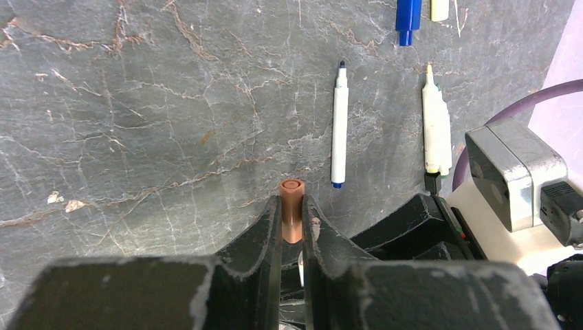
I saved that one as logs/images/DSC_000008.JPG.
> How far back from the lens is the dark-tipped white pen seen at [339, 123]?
Around 19.9 cm.
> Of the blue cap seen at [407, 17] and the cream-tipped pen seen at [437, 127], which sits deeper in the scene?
It's the cream-tipped pen.
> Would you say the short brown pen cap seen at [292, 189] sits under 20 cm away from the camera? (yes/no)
Yes.
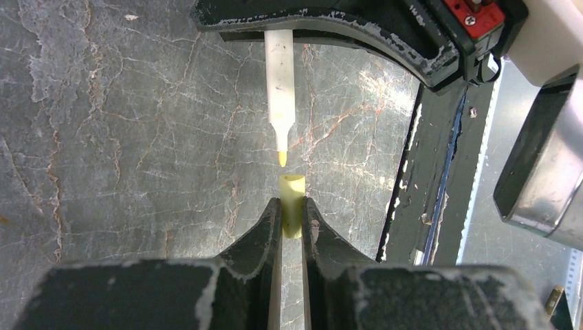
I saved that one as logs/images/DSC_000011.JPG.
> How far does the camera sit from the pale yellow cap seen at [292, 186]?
Close to 14.0 cm.
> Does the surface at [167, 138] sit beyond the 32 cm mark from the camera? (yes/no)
No.
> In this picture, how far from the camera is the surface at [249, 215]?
Approximately 19.2 cm.
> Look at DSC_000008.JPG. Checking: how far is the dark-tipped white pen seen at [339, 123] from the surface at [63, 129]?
I get 14.7 cm.
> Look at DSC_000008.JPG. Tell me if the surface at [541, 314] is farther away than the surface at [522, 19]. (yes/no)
No.
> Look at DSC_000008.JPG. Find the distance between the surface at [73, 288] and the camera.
Close to 3.2 cm.
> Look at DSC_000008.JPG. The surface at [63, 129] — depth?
Roughly 11.3 cm.
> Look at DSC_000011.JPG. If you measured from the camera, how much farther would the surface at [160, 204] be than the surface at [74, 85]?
by 2.3 cm
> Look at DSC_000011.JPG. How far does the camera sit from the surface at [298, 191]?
It's 14.1 cm away.
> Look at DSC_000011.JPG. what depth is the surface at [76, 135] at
Looks like 14.2 cm.
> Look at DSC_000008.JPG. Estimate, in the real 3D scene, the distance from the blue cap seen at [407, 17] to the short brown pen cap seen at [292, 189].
I get 15.6 cm.
